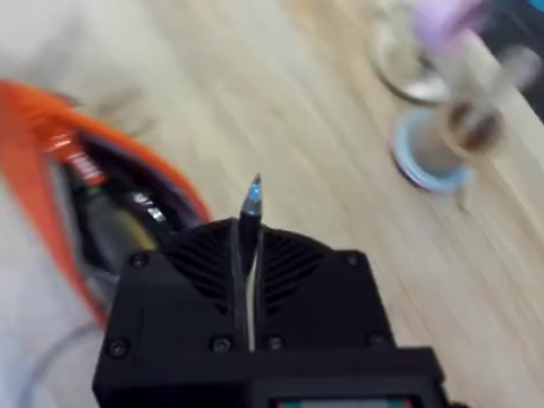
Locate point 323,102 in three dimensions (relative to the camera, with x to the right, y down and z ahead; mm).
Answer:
(50, -100, 410)

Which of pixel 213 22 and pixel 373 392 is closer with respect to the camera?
pixel 373 392

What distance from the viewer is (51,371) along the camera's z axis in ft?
0.987

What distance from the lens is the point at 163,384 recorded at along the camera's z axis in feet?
0.342

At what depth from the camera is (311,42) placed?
422 mm

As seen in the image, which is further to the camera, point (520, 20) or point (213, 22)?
point (520, 20)

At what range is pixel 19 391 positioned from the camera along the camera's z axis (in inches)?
11.52

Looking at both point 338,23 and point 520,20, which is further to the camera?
point 520,20

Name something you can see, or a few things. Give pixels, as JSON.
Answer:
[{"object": "pen", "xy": [251, 245]}]

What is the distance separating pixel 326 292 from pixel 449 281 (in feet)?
0.990

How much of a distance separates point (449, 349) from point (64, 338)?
1.077 feet

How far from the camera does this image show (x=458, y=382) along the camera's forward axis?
38.1 centimetres

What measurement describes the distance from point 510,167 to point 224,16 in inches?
13.08

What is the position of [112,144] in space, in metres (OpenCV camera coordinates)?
(-0.102, -0.038, 0.258)

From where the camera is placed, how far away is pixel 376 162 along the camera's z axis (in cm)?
41.0

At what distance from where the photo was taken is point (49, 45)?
13.90 inches

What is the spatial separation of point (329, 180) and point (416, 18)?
0.504 feet

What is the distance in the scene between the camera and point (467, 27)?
350 millimetres
